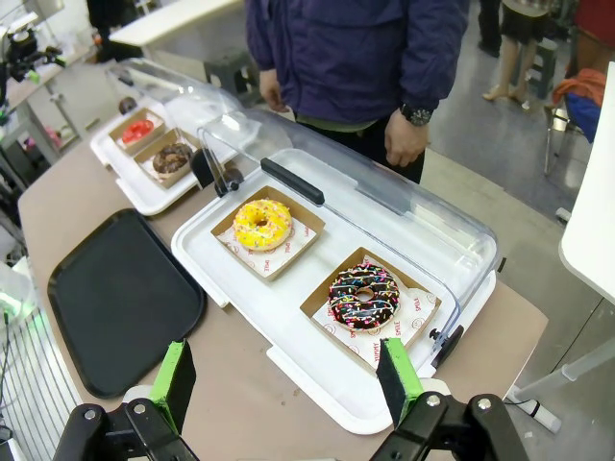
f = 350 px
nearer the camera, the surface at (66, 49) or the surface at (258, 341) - the surface at (258, 341)
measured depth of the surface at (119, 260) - 23.7 inches
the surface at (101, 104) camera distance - 100.3 inches
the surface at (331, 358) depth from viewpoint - 17.1 inches
